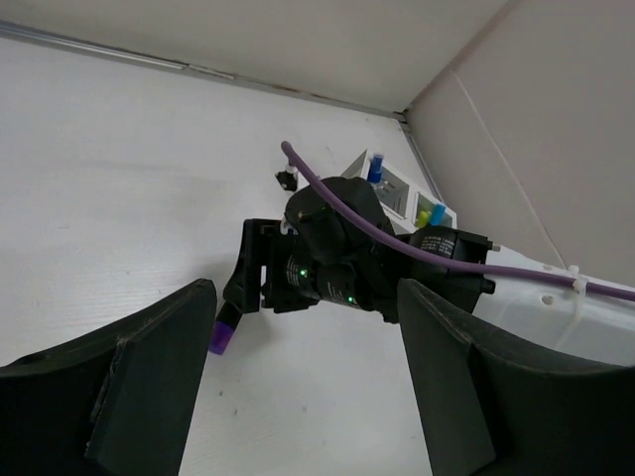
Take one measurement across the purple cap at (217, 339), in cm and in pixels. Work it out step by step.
Physical size ~ 3.3 cm
Edges: (212, 351), (225, 324)
Apparent size = sqrt((225 - 212)**2 + (351 - 324)**2) = 30 px
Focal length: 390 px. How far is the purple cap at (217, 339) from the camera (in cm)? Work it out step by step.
Distance = focal length * physical size / apparent size = 390 * 3.3 / 30 = 42.9 cm
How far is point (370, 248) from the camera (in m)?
0.297
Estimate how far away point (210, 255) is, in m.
0.506
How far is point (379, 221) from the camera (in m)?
0.317
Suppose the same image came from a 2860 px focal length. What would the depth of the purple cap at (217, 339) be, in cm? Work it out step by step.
Distance = focal length * physical size / apparent size = 2860 * 3.3 / 30 = 314.6 cm
